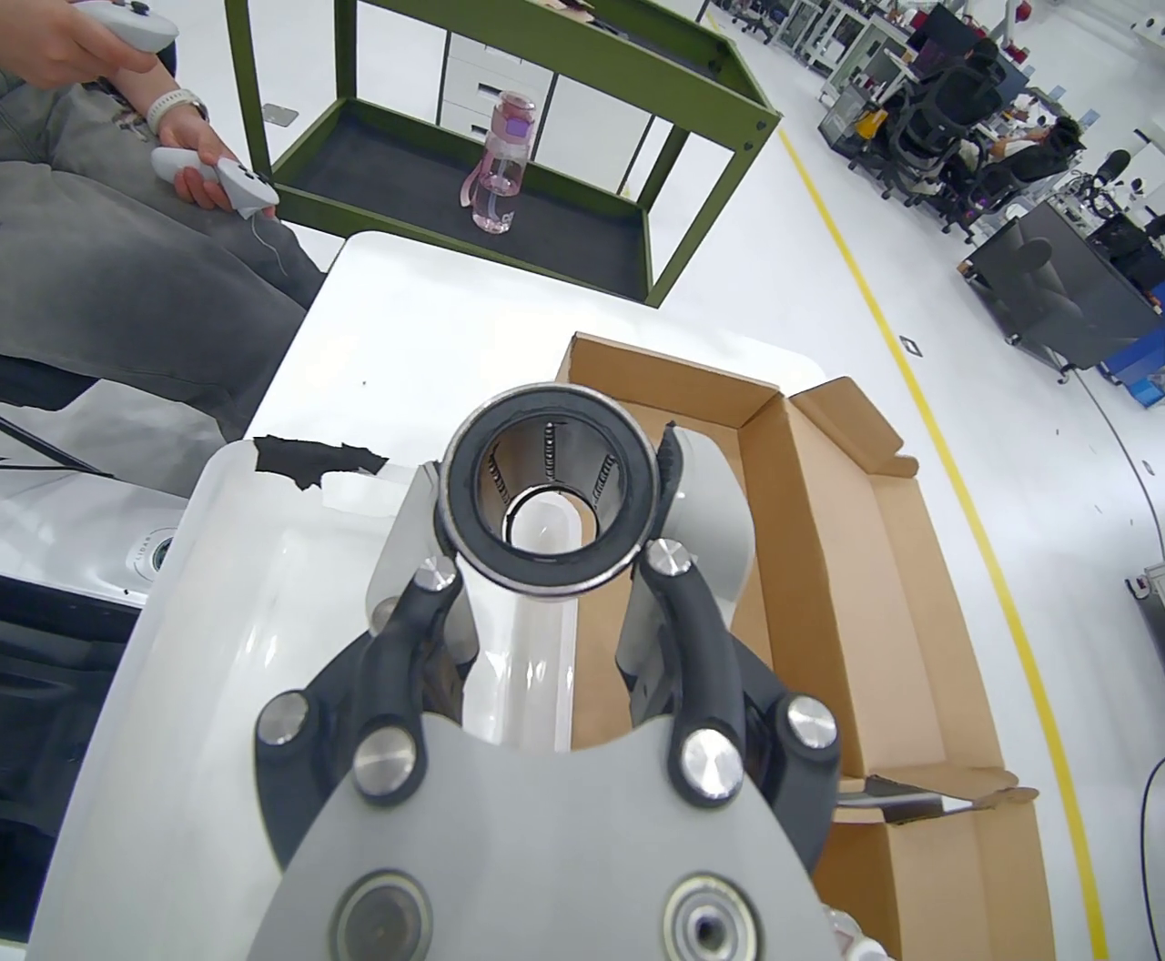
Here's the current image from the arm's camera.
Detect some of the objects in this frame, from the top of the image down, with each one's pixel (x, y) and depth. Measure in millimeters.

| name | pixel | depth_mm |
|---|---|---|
| black monitor | [946, 30] | 3040 |
| white drawer cabinet | [465, 49] | 1397 |
| white drawer cabinet | [471, 85] | 1499 |
| white watch | [168, 101] | 444 |
| white drawer cabinet | [456, 118] | 1590 |
| white drawer cabinet | [590, 136] | 1645 |
| black office chair | [917, 143] | 3220 |
| green metal cart | [361, 166] | 792 |
| black office chair | [993, 187] | 3284 |
| pink water bottle | [491, 189] | 770 |
| black tape | [305, 462] | 235 |
| brown cardboard box | [849, 596] | 338 |

